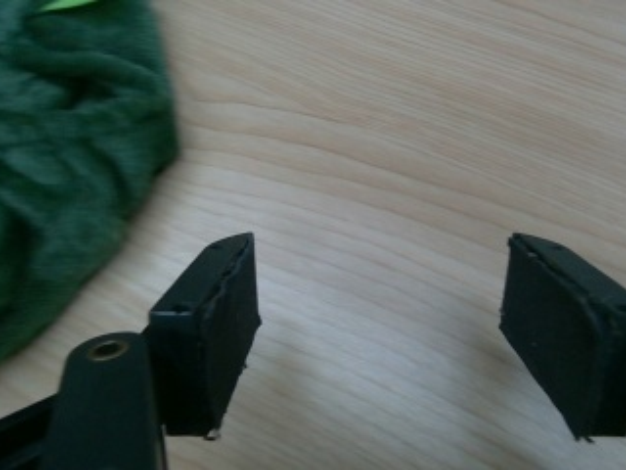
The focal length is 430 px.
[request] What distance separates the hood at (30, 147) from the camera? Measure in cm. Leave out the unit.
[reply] 14.8
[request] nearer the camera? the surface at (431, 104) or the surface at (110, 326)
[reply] surface at (110, 326)
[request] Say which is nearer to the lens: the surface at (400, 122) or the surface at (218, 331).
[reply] surface at (218, 331)
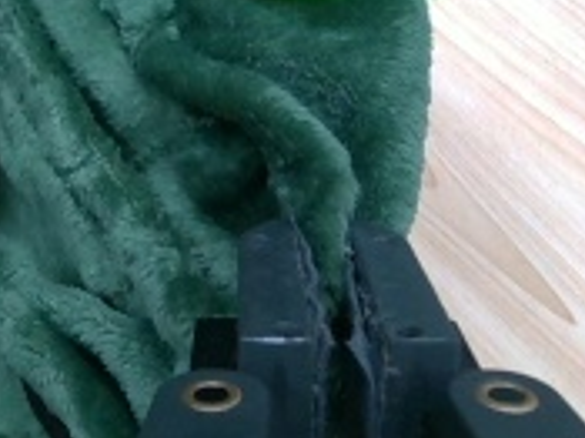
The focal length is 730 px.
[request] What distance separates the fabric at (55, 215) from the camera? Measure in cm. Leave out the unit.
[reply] 14.1
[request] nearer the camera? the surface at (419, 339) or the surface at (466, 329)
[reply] surface at (419, 339)
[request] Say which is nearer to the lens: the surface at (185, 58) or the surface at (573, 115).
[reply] surface at (185, 58)
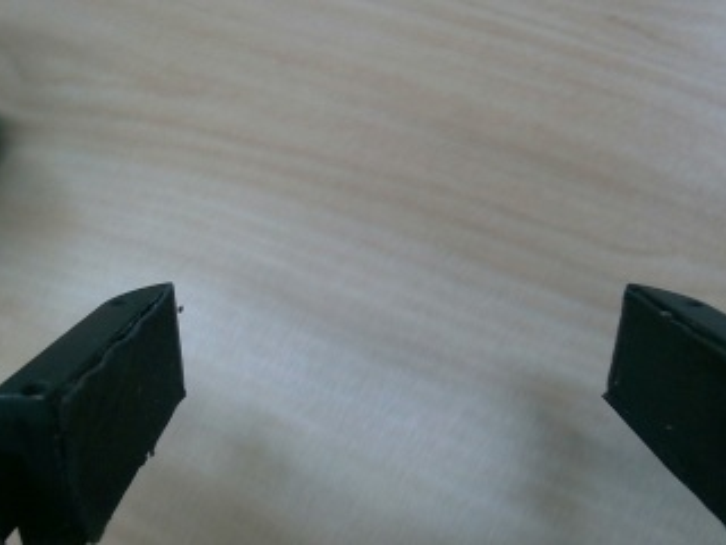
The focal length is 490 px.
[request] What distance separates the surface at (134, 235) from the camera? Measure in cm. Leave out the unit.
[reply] 14.5
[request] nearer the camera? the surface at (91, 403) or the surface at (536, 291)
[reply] surface at (91, 403)
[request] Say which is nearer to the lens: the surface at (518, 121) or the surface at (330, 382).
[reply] surface at (330, 382)
